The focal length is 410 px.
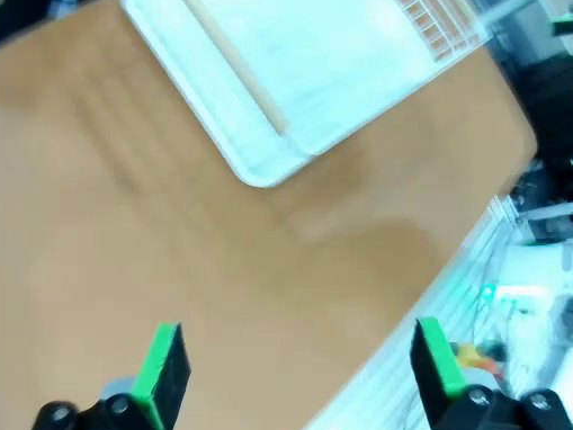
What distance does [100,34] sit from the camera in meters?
0.42

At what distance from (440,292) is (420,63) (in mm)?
418

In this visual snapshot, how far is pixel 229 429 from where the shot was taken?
16.18 inches

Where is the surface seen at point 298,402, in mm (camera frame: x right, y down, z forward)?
(14, 225, 456)

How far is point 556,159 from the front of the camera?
186.0cm

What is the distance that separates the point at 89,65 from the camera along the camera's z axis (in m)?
0.41

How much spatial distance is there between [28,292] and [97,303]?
7.3 cm

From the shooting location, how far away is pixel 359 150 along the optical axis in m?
0.56

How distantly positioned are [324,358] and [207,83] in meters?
0.36

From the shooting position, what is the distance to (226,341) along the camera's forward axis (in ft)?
1.42

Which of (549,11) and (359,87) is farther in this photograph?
(549,11)

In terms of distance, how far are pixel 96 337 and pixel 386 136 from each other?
46.8cm

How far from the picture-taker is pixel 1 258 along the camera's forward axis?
1.103 ft

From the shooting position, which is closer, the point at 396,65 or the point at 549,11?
the point at 396,65

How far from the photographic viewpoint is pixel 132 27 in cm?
43.8

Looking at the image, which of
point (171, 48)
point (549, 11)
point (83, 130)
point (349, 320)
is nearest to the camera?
point (83, 130)

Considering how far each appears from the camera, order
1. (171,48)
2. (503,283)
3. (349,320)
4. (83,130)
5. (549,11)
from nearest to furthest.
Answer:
(83,130), (171,48), (349,320), (503,283), (549,11)

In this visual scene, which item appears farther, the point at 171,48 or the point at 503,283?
the point at 503,283

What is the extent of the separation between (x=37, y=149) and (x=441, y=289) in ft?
2.27

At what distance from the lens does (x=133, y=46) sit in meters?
0.43

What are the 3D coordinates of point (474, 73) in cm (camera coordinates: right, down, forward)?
(37.8, -28.6, 73.1)

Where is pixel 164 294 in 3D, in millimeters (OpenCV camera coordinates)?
(-127, 83, 410)

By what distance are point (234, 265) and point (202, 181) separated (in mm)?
100
